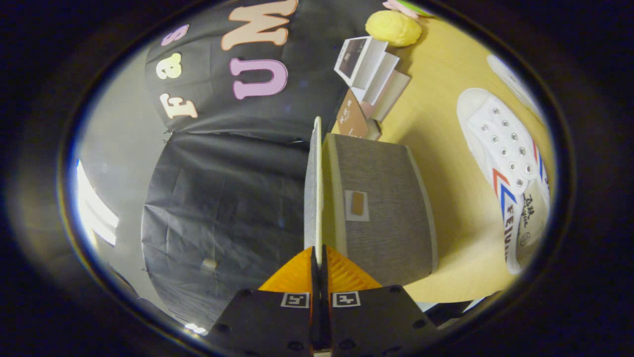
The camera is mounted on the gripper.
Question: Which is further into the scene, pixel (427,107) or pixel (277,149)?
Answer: pixel (277,149)

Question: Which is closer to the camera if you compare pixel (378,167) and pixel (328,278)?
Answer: pixel (328,278)

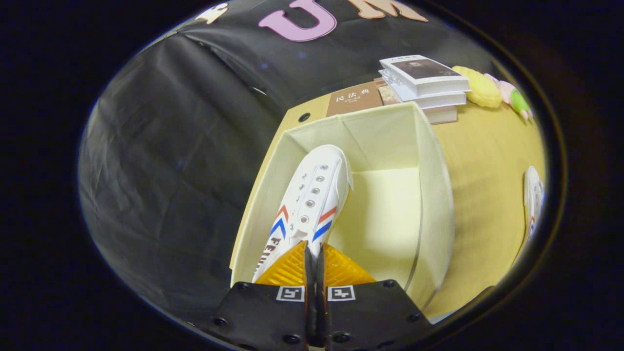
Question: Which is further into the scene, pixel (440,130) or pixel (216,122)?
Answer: pixel (216,122)

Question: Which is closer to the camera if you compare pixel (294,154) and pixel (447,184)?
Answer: pixel (447,184)

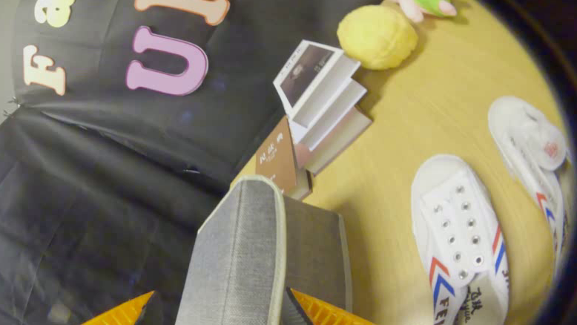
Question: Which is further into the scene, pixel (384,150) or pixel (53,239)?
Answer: pixel (53,239)

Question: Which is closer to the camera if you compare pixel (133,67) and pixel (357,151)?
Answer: pixel (357,151)

